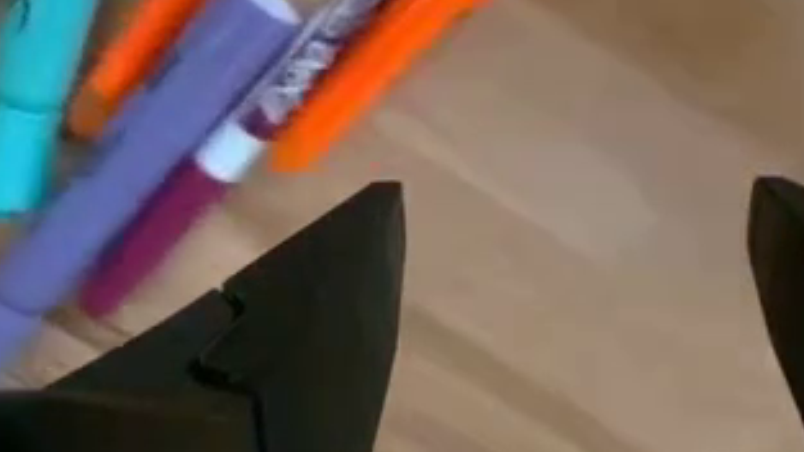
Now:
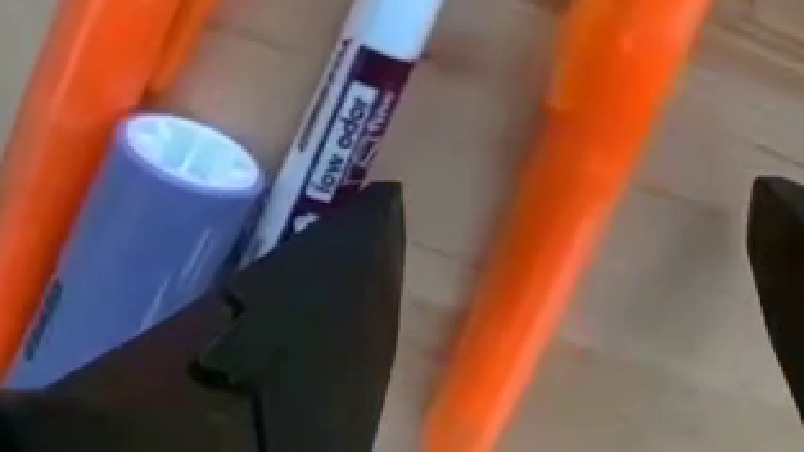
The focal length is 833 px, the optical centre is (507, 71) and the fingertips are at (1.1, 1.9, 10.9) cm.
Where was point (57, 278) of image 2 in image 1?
[174, 48]
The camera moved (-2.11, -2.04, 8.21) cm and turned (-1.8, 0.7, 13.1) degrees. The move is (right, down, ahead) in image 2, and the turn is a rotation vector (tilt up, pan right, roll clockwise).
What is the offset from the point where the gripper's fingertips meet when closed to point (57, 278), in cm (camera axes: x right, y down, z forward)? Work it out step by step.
Same point in image 1: (174, 48)
Lens distortion: small
With the camera's turn undone = (174, 48) rotated by (1.8, -0.7, -13.1) degrees = (163, 99)
Parallax in y = 99 − 278 = -179 px
Pixels from centre = 99 − 71 = 28 px
Depth = (focal length × move down − pixels from centre × move ahead) ÷ parallax = (833 × (-2.04) − 28 × 8.21) ÷ (-179) = (-1699.32 − 229.88) ÷ (-179) = -1929.2 ÷ (-179) = 10.8 cm
Right of the camera = (x − centre x) × depth ÷ focal length = (57 − 507) × 10.8 ÷ 833 = -5.8 cm
Down from the camera = (y − centre y) × depth ÷ focal length = (278 − 71) × 10.8 ÷ 833 = 2.7 cm
Offset = (right, down, depth) − fingertips = (-5.8, 2.7, 10.8) − (1.1, 1.9, 10.9) = (-6.9, 0.8, -0.1) cm
Between the fingers? no
